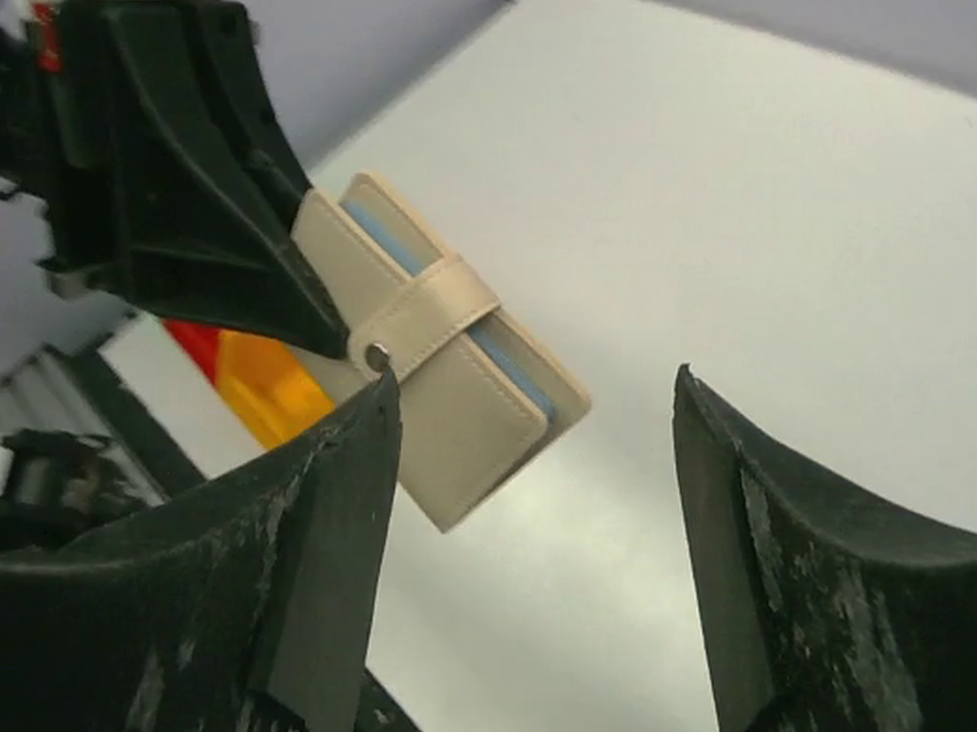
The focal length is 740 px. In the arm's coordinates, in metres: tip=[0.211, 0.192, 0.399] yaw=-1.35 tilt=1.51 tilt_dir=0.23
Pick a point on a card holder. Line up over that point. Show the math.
Card holder: pixel (492, 397)
Where the gripper would land: (681, 693)
Error right in the picture ~ -0.027 m
Error up in the picture ~ 0.033 m
Picture right, in the arm's axes = (cos(yaw), sin(yaw)) = (cos(-1.35), sin(-1.35)) = (0.219, -0.976)
Picture up, in the arm's axes = (-sin(yaw), cos(yaw)) = (0.976, 0.219)
Move = error right * picture right + error up * picture up = -0.027 * (0.219, -0.976) + 0.033 * (0.976, 0.219) = (0.026, 0.034) m
Goal = tip + move = (0.211, 0.192) + (0.026, 0.034) = (0.237, 0.226) m
Length of the move = sqrt(0.026**2 + 0.034**2) = 0.043 m
Already lined up (within 0.02 m)? 0.043 >= 0.02, so no
